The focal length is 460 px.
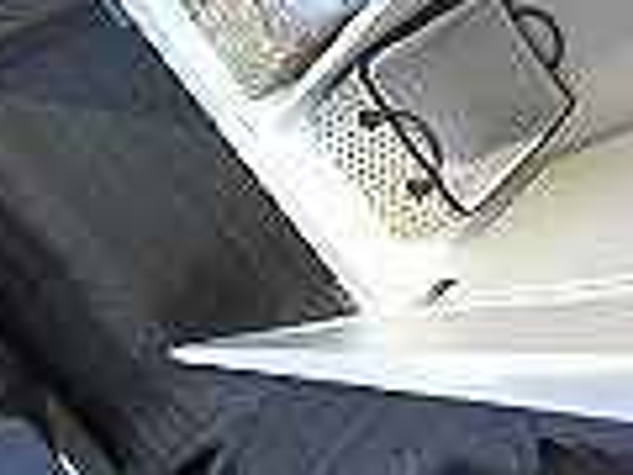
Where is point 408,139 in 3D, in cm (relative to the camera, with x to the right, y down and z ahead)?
(14.0, -14.8, 69.9)

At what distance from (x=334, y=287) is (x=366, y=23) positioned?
0.508m

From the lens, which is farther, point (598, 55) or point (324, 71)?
point (598, 55)

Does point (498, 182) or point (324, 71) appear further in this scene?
point (498, 182)

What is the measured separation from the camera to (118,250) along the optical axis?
740mm

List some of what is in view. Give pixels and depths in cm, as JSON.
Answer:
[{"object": "woven basket", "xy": [261, 39], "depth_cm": 67.4}]

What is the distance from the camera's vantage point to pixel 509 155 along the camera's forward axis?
0.831 metres

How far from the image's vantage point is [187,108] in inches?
32.88

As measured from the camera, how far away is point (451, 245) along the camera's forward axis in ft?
3.066

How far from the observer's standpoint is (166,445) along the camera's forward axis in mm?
721

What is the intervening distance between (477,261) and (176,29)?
25.45 inches

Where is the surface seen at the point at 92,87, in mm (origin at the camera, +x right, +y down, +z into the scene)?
(-378, -254, 767)

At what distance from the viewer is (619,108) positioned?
2.763 ft

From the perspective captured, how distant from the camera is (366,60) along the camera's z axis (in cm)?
66.4

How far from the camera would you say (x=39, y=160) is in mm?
712

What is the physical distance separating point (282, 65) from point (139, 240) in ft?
1.189

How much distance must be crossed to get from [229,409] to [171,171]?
1.376 feet
